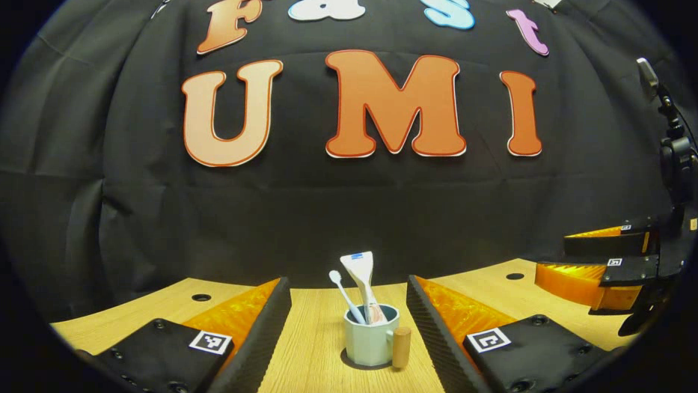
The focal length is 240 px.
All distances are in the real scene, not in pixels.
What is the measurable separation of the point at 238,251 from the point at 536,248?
0.974 meters

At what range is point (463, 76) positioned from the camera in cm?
54.8

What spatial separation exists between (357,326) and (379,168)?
405 millimetres

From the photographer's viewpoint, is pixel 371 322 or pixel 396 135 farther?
pixel 396 135

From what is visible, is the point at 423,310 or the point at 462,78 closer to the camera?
the point at 423,310

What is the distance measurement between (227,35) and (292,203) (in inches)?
23.81

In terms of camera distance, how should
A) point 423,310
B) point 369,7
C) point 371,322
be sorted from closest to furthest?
point 423,310
point 371,322
point 369,7

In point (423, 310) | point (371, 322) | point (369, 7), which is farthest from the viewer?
point (369, 7)

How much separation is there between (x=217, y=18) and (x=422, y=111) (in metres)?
0.742

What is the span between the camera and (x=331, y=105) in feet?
1.733

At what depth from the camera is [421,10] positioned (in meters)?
0.512

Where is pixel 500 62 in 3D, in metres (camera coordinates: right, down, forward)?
(0.506, -0.485, 0.549)

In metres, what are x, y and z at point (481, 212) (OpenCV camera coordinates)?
(0.373, 0.057, 0.603)

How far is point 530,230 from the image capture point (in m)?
0.639

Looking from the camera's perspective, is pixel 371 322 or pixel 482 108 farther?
pixel 482 108

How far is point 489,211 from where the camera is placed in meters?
0.605

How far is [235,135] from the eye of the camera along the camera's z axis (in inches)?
20.62

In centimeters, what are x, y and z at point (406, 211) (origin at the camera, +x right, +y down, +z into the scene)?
(14.6, 4.5, 59.6)

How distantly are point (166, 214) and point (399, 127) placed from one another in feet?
2.235

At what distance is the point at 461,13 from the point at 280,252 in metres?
1.054

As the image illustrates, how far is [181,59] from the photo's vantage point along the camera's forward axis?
0.481 metres

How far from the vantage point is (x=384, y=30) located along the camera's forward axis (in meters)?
0.512

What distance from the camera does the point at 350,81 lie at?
51.9cm
